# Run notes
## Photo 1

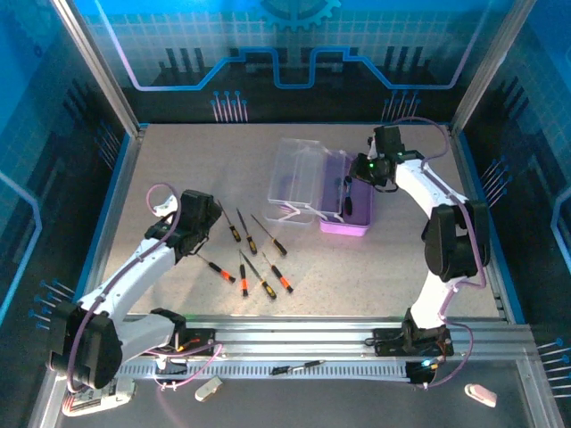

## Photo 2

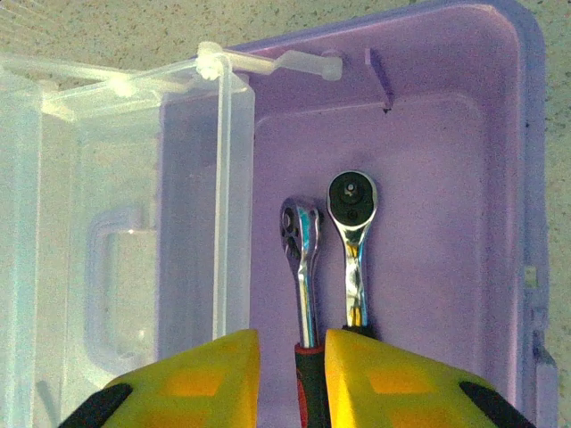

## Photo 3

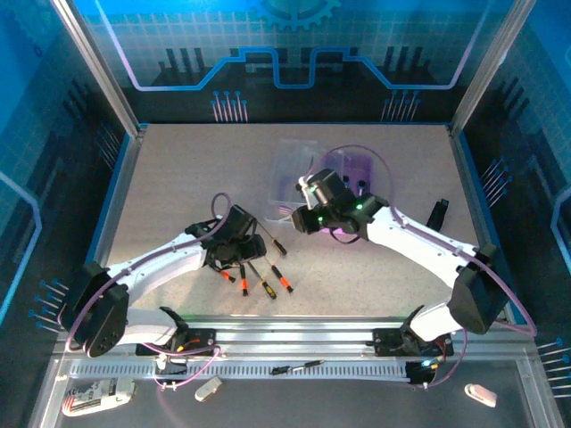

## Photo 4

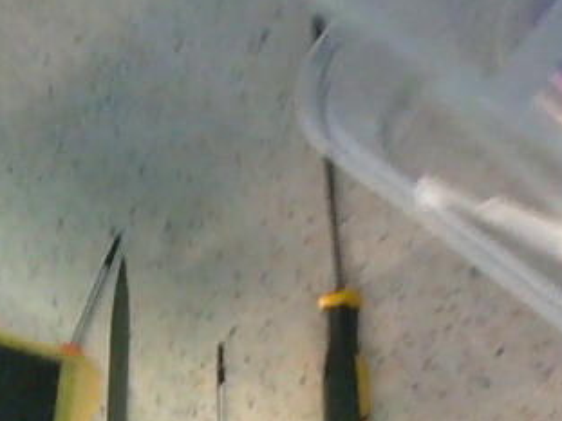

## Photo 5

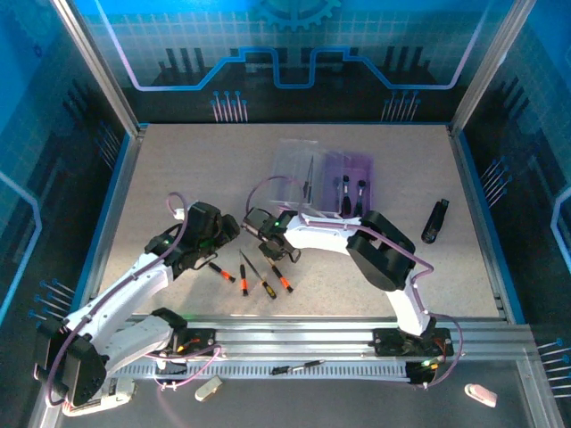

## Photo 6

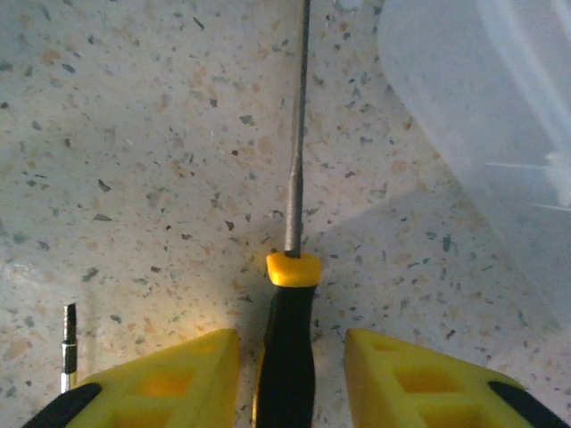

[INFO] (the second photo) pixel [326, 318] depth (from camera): 8.1 inches.
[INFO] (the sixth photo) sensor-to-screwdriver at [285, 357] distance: 3.2 inches.
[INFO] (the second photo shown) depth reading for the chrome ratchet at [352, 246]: 7.3 inches.
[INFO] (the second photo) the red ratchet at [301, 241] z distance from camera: 7.4 inches.
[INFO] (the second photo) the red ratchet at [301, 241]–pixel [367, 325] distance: 2.3 inches.
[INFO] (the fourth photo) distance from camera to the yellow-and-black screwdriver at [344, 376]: 9.5 inches.
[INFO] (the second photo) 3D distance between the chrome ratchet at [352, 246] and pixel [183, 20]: 8.3 inches.
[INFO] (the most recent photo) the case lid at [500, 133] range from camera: 4.0 inches.
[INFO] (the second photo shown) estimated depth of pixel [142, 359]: 10.4 inches.
